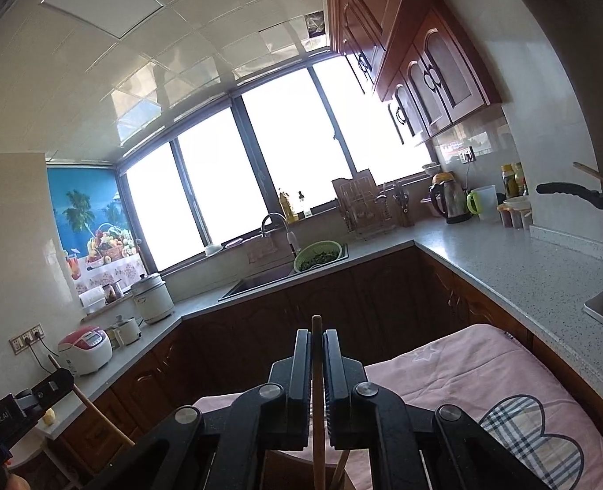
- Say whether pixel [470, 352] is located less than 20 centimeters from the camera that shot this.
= no
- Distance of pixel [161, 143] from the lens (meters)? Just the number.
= 2.104
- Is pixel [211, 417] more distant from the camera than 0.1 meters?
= no
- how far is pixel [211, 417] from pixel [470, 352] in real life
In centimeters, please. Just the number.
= 53.6
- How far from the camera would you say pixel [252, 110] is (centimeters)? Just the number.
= 202.2
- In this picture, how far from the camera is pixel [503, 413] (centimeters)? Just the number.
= 25.5
